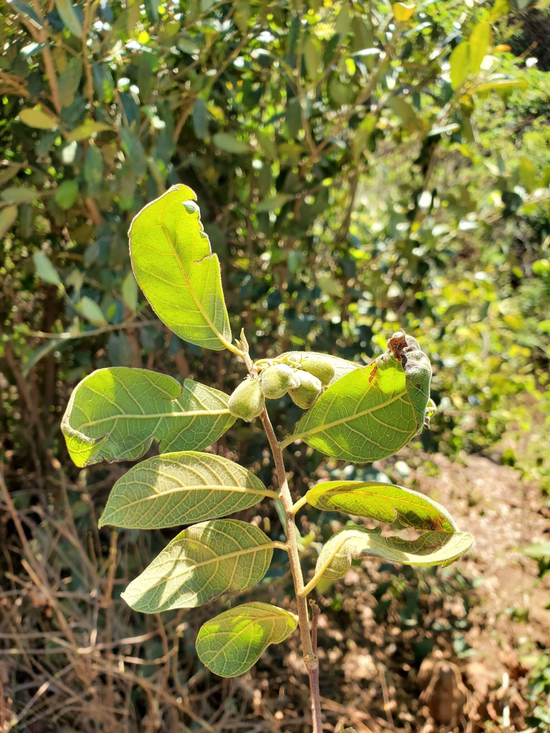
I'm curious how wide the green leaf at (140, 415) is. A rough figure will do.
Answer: 4 cm.
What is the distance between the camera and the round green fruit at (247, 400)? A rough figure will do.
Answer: 38 cm.
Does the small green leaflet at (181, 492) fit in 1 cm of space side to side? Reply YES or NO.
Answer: NO.
